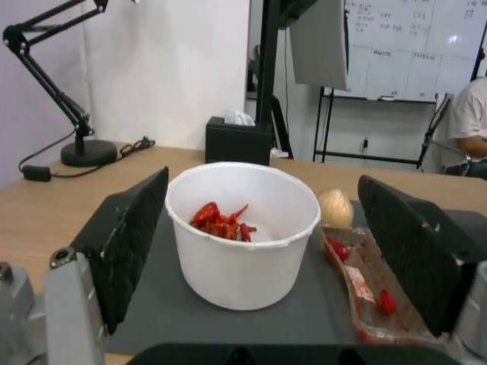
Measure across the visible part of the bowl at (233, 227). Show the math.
True span ≈ 21.6 cm
Edges: (205, 299), (259, 165)
Span in the image = √((259 − 205)² + (299 − 165)²) = 144 px
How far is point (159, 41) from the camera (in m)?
0.783
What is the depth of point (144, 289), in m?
0.334
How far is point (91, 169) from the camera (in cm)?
63.1
